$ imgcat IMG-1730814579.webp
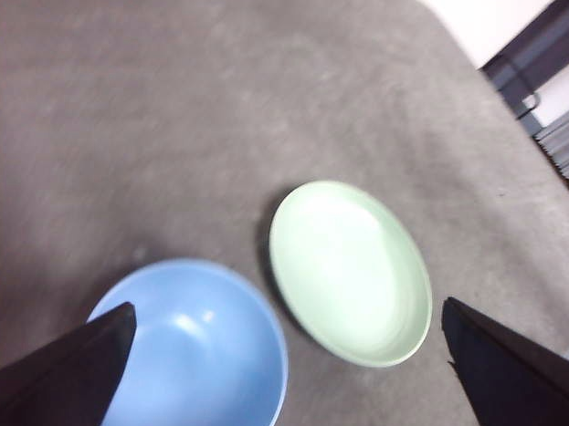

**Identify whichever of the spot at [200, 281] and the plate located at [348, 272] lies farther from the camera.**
the plate located at [348, 272]

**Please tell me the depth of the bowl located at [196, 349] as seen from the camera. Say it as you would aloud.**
thirteen inches

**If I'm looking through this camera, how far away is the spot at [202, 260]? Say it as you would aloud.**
fifteen inches

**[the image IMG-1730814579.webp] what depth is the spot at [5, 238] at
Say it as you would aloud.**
twelve inches

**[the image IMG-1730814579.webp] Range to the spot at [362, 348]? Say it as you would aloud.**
sixteen inches

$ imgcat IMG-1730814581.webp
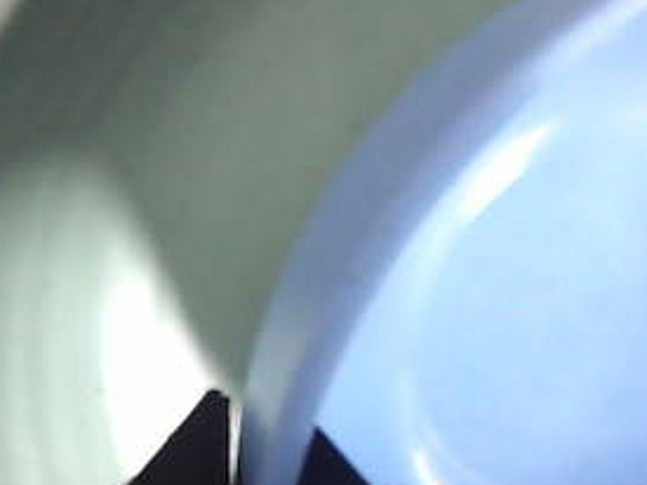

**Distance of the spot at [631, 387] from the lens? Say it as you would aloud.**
seven inches

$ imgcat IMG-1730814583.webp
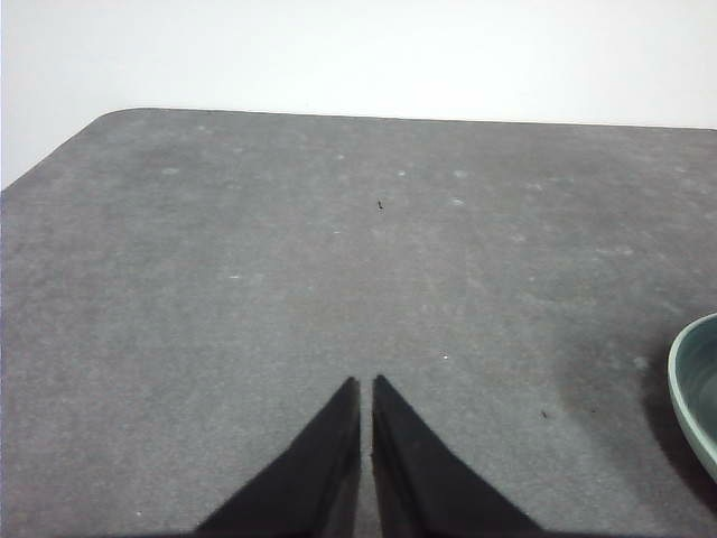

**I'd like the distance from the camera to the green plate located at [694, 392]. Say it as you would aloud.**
eleven inches

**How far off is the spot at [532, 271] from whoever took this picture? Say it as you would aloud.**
sixteen inches

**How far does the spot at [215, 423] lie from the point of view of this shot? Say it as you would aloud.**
ten inches

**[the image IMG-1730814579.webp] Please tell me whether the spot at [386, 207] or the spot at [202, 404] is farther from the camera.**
the spot at [386, 207]

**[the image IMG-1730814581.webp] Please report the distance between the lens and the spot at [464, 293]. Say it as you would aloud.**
seven inches

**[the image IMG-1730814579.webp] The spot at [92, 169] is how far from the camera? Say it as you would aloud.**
fourteen inches

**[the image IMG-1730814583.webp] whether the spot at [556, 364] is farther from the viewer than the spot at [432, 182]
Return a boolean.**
false

